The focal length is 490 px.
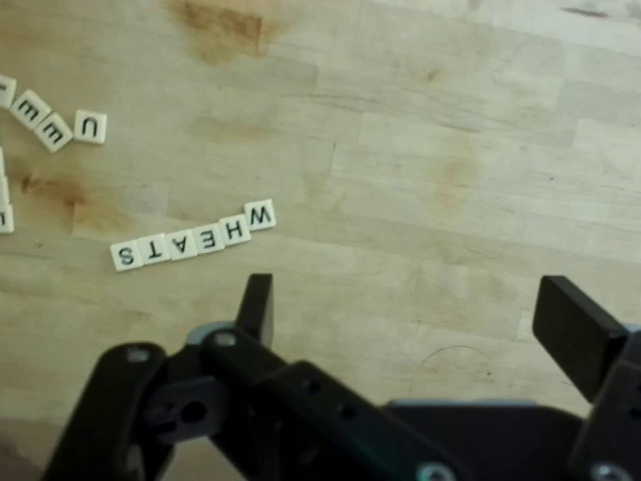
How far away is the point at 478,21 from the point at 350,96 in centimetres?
9.8

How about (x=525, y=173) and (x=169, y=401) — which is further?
(x=525, y=173)

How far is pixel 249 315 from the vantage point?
0.421 ft

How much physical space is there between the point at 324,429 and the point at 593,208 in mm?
340

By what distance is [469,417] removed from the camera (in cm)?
9.3

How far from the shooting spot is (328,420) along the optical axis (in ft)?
0.270

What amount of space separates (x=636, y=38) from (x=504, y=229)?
0.509 feet

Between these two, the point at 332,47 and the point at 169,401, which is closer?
the point at 169,401

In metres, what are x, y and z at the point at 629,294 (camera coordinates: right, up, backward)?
(0.228, -0.040, -0.368)

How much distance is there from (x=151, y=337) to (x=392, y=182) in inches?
7.84

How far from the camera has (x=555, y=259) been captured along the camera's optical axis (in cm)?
35.8

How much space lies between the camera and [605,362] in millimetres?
125

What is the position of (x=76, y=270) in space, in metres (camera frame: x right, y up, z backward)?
(-0.165, -0.021, -0.328)

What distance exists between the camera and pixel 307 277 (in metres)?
0.344

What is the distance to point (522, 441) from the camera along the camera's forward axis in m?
0.086

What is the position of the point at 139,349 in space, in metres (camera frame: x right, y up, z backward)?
(-0.040, -0.024, -0.108)

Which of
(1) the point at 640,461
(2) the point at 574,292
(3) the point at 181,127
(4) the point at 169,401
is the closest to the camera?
(1) the point at 640,461

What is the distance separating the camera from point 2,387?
1.108 ft

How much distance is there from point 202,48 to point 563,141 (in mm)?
253

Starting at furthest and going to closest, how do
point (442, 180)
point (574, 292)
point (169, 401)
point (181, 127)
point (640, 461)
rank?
point (442, 180), point (181, 127), point (574, 292), point (169, 401), point (640, 461)

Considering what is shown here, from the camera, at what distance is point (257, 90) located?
321 millimetres

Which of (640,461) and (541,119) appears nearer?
(640,461)

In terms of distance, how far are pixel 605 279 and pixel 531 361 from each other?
80 mm
